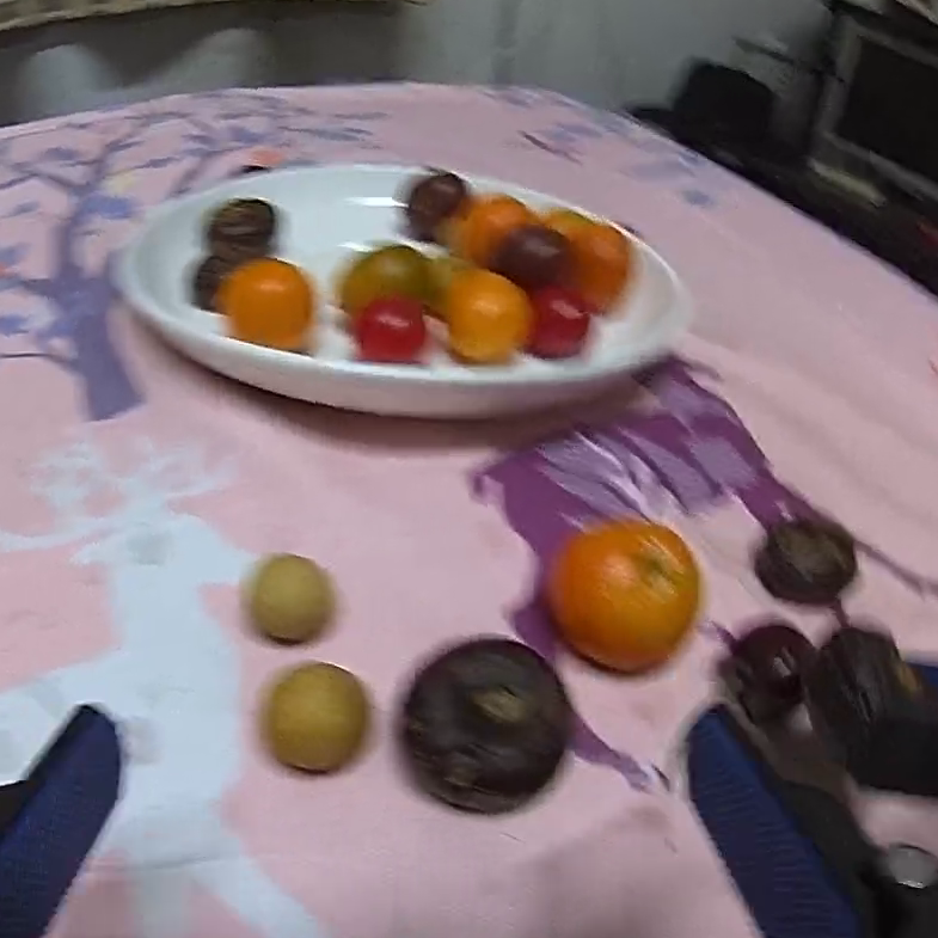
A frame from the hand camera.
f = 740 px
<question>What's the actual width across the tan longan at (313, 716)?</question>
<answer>2.5 centimetres</answer>
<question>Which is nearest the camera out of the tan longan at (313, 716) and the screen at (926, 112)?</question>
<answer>the tan longan</answer>
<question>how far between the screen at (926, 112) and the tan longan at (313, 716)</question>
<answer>163.6 centimetres</answer>
